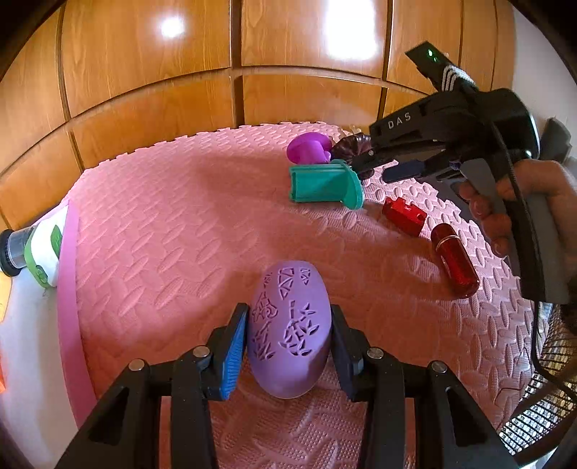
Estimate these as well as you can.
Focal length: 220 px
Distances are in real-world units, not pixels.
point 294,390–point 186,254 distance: 12.7 cm.
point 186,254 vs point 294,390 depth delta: 7.9 cm.
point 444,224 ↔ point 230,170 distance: 24.7 cm.
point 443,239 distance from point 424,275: 3.6 cm.
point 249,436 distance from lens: 7.8 cm.
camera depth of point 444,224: 16.4 cm.
